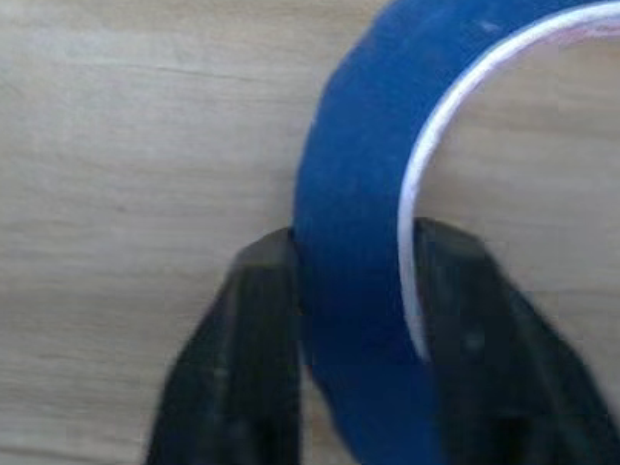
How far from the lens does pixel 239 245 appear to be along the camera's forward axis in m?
0.117

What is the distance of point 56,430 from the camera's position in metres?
0.123

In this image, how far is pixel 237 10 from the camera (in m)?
0.114

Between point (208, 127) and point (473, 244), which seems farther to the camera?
point (208, 127)

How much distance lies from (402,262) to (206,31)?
2.29 inches

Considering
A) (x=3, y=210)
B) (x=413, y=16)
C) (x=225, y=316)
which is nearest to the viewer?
(x=225, y=316)

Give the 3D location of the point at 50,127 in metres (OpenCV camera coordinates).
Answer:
(-0.051, -0.021, 0.118)

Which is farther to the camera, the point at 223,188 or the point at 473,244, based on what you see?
the point at 223,188

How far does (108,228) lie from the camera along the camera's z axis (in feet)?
0.387

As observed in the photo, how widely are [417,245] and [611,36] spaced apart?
56 millimetres

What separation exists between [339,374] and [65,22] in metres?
0.086

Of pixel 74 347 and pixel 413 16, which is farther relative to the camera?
pixel 74 347

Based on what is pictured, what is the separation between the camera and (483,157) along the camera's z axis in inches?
4.41

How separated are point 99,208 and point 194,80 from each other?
3.1cm

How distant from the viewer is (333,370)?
0.335ft

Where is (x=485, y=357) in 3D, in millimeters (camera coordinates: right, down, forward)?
(21, 15, 73)

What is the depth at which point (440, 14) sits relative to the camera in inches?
3.81

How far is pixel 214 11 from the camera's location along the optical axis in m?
0.115

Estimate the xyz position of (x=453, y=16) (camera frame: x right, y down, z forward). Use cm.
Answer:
(2.3, -3.5, 9.7)

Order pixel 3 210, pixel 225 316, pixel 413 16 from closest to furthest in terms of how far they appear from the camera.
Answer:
pixel 225 316 → pixel 413 16 → pixel 3 210

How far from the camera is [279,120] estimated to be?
0.115 meters
